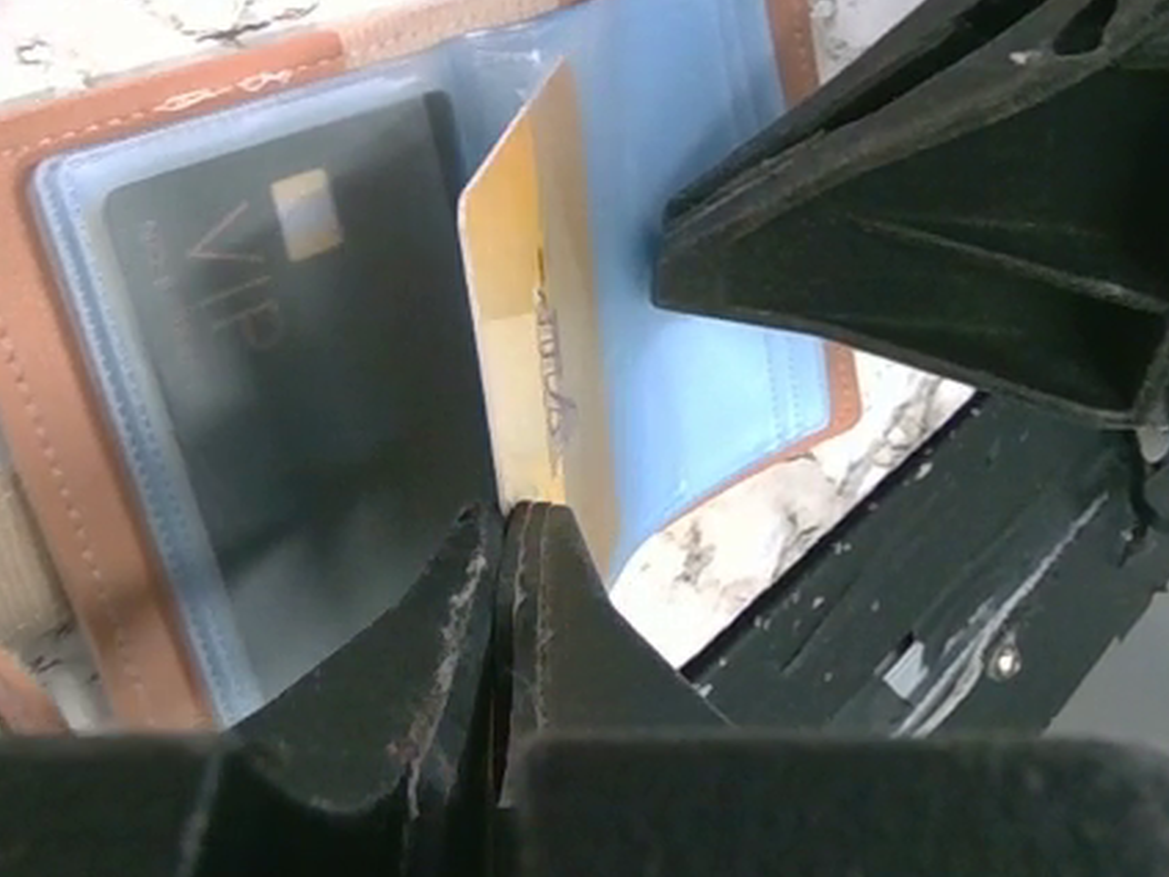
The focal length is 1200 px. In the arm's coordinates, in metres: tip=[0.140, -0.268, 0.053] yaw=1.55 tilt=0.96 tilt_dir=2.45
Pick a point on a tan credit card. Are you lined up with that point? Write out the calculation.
Tan credit card: at (527, 191)
Where the gripper would land if lowered straight down: (366, 476)
Offset right in the picture ≈ 0.012 m
Offset up in the picture ≈ 0.041 m
Picture right, in the arm's axes = (cos(yaw), sin(yaw)) = (cos(1.55), sin(1.55)) = (0.021, 1.000)
Picture up, in the arm's axes = (-sin(yaw), cos(yaw)) = (-1.000, 0.021)
Move = offset right × picture right + offset up × picture up = 0.012 × (0.021, 1.000) + 0.041 × (-1.000, 0.021) = (-0.041, 0.013) m
New position = tip + move = (0.140, -0.268) + (-0.041, 0.013) = (0.099, -0.255) m
Distance to move = √((-0.041)² + 0.013²) = 0.043 m
Lined up (within 0.02 m)? 0.043 ≥ 0.02, so no
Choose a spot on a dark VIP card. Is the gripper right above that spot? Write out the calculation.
Dark VIP card: at (285, 246)
Where the gripper would land if lowered straight down: (366, 476)
Offset right in the picture ≈ -0.013 m
Offset up in the picture ≈ 0.034 m
Picture right, in the arm's axes = (cos(yaw), sin(yaw)) = (cos(1.55), sin(1.55)) = (0.021, 1.000)
Picture up, in the arm's axes = (-sin(yaw), cos(yaw)) = (-1.000, 0.021)
Move = offset right × picture right + offset up × picture up = -0.013 × (0.021, 1.000) + 0.034 × (-1.000, 0.021) = (-0.034, -0.012) m
New position = tip + move = (0.140, -0.268) + (-0.034, -0.012) = (0.106, -0.280) m
Distance to move = √((-0.034)² + (-0.012)²) = 0.036 m
Lined up (within 0.02 m)? 0.036 ≥ 0.02, so no
